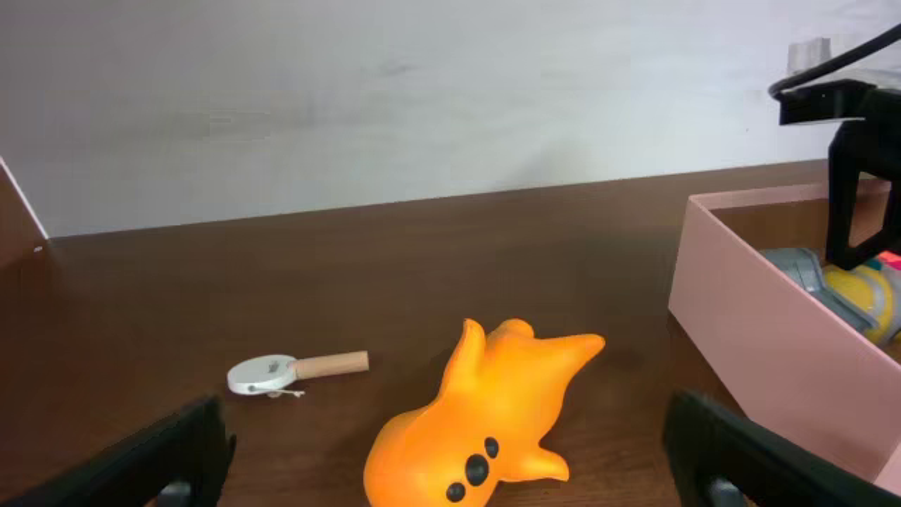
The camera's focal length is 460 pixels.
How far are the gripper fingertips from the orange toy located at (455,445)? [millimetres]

approx 131 millimetres

